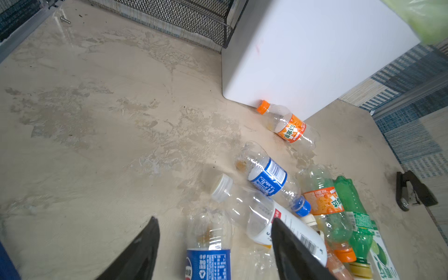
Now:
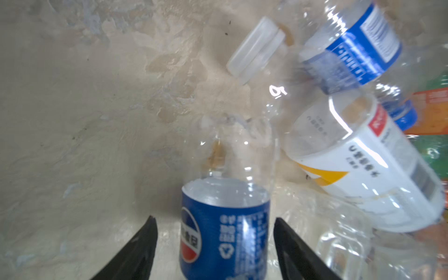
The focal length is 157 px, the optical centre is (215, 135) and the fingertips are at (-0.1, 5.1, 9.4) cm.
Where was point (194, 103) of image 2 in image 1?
[199, 203]
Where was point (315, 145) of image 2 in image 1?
[258, 230]
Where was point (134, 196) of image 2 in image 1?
[166, 263]
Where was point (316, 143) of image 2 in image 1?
[258, 228]
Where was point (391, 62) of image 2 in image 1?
[283, 183]
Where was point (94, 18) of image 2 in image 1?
[157, 166]
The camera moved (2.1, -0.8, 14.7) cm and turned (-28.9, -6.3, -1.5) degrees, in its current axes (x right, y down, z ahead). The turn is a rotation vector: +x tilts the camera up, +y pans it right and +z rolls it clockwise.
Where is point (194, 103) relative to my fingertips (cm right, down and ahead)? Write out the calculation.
Match in image 1: (199, 203)
Lens distortion: small
With the camera's turn undone = (199, 203) rotated by (28.9, 6.3, 1.5) degrees = (217, 120)
Shift in x = 217 - 194 = 23 px
Pixels from centre = 217 - 215 = 2 px
Depth = (focal length · move right - pixels from centre · move ahead) / shift = (157 · 2.1 - 2 · 14.7) / 23 = (329.7 - 29.4) / 23 = 300.3 / 23 = 13.1 cm
Right of the camera ≈ -1.7 cm
Down from the camera ≈ -2.5 cm
From the fingertips = (right, down, depth) - fingertips = (-1.7, -2.5, 13.1) - (-0.1, 5.1, 9.4) = (-1.6, -7.6, 3.7) cm
Between the fingers? no
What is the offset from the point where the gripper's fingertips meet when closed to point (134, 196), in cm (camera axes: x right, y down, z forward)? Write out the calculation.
Match in image 1: (166, 263)
Lens distortion: small
With the camera's turn undone = (166, 263) rotated by (28.9, 6.3, 1.5) degrees = (191, 161)
Shift in x = 191 - 134 = 57 px
Pixels from centre = 191 - 215 = -24 px
Depth = (focal length · move right - pixels from centre · move ahead) / shift = (157 · 2.1 - (-24) · 14.7) / 57 = (329.7 - (-352.8)) / 57 = 682.5 / 57 = 12.0 cm
Right of the camera ≈ -6.2 cm
Down from the camera ≈ 4.4 cm
From the fingertips = (right, down, depth) - fingertips = (-6.2, 4.4, 12.0) - (-0.1, 5.1, 9.4) = (-6.1, -0.7, 2.6) cm
Between the fingers? no
